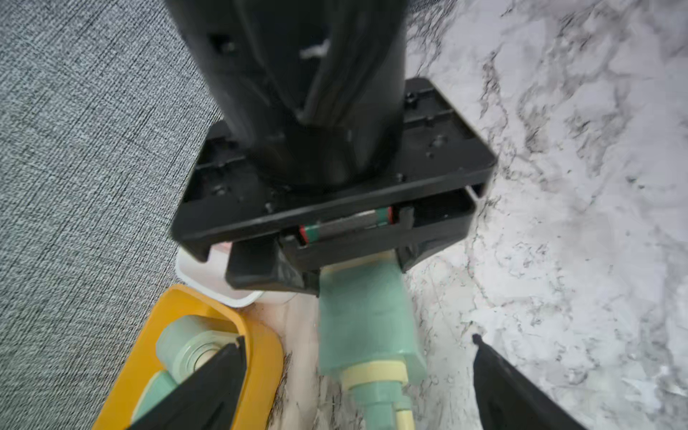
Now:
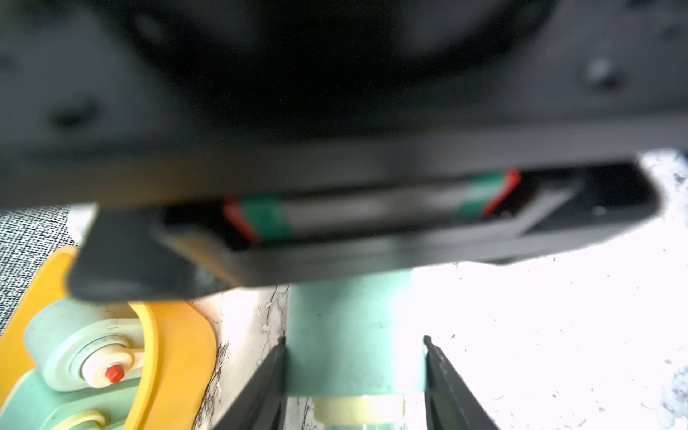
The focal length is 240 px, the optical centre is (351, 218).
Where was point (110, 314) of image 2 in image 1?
[211, 327]
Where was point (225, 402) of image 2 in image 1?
[291, 401]
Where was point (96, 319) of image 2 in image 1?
[203, 330]
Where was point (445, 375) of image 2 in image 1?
moved
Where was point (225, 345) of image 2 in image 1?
[289, 354]
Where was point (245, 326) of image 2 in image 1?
[304, 338]
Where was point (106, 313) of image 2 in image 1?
[208, 327]
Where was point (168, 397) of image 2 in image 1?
[254, 387]
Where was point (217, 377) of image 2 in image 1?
[284, 381]
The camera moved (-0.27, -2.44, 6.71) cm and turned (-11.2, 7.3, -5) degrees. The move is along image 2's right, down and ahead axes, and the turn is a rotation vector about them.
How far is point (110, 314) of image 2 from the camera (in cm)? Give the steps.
Same point in image 1: (211, 327)
Lens distortion: small, but non-square pixels can throw off triangulation
Depth by eye ≈ 19.4 cm
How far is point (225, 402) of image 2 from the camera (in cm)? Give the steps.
Same point in image 1: (291, 401)
Lens distortion: small, but non-square pixels can throw off triangulation
Depth by eye ≈ 20.2 cm
